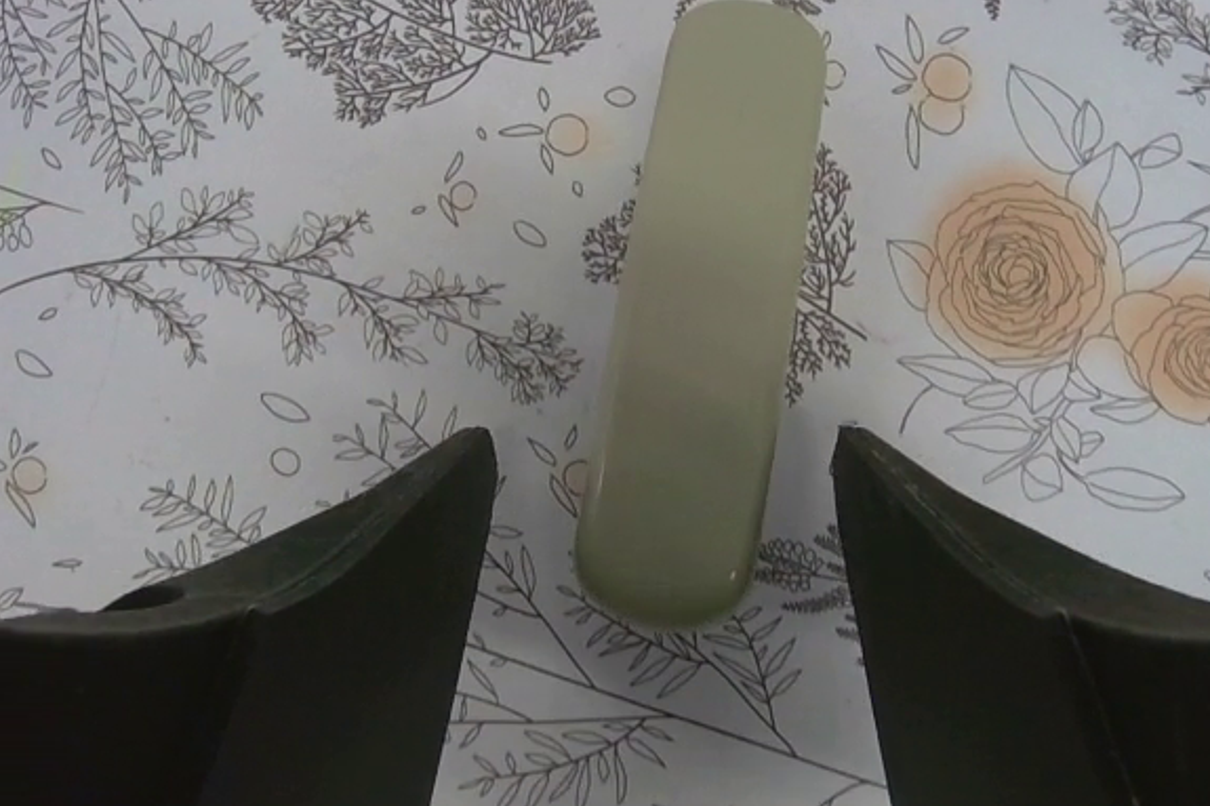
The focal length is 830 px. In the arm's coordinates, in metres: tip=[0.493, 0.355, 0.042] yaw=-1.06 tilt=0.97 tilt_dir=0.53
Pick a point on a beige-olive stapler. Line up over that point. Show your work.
Beige-olive stapler: pixel (701, 312)
Going straight down, the gripper lands at: (662, 448)
Gap right in the image ≈ 0.006 m
Gap up in the image ≈ 0.022 m
Image right, in the arm's axes = (cos(yaw), sin(yaw)) = (cos(-1.06), sin(-1.06)) = (0.489, -0.872)
Image up, in the arm's axes = (-sin(yaw), cos(yaw)) = (0.872, 0.489)
Move = gap right × image right + gap up × image up = 0.006 × (0.489, -0.872) + 0.022 × (0.872, 0.489) = (0.022, 0.006) m
Target = tip + move = (0.493, 0.355) + (0.022, 0.006) = (0.515, 0.361) m
Distance to move = √(0.022² + 0.006²) = 0.023 m
Lined up already (within 0.02 m)? 0.023 ≥ 0.02, so no
